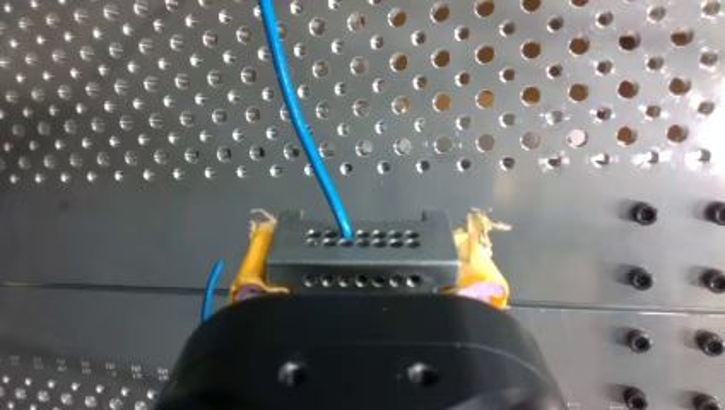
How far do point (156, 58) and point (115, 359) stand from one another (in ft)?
0.628

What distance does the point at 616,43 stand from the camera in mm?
221

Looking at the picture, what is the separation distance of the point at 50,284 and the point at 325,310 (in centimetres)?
31.9

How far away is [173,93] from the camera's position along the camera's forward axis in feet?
0.924

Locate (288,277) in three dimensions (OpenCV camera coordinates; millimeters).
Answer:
(-16, 15, 114)

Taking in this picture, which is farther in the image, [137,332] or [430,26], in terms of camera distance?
[137,332]

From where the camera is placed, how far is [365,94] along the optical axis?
25.4 centimetres

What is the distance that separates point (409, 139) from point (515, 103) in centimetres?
5.2

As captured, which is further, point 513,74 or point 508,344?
point 513,74

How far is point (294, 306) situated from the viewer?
0.085 metres

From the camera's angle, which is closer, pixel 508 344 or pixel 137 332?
pixel 508 344

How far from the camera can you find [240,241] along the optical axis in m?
0.290

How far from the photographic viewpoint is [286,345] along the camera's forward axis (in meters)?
0.077

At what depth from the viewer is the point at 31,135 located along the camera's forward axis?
1.028 feet

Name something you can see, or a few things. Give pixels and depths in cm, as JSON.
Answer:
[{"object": "connector", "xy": [356, 265], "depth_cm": 11.1}]

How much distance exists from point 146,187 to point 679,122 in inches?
10.78

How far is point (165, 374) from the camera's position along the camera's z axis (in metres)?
0.322

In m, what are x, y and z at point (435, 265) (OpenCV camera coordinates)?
(0.016, 0.012, 0.111)
